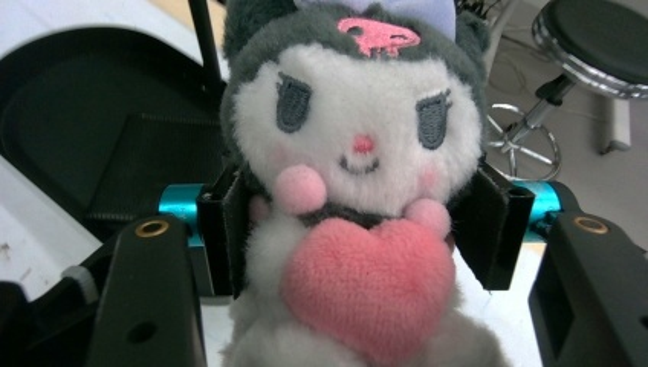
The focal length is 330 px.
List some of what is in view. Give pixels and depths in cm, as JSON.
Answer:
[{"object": "plush toy", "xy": [355, 175], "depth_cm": 7.9}]

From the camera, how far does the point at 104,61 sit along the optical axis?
317 millimetres

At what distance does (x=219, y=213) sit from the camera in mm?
76

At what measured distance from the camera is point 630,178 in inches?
48.70

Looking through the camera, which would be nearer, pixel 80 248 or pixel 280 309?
pixel 280 309

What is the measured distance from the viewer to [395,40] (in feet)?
0.259

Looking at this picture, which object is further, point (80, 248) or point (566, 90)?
point (566, 90)

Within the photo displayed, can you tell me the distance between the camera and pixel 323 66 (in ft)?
0.251

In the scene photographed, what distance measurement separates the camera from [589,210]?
1.132 meters

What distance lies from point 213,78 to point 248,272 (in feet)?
0.751

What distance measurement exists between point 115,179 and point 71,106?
10.5cm

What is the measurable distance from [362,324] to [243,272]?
0.036 metres

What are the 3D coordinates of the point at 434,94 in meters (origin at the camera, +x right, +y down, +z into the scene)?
(0.026, -0.021, 0.078)

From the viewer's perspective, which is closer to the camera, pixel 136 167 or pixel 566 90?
pixel 136 167

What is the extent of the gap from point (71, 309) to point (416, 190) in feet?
0.259

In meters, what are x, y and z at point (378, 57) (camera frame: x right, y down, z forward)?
(0.013, -0.029, 0.077)

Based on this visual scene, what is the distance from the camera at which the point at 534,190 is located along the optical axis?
0.274 feet

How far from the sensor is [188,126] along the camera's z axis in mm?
278
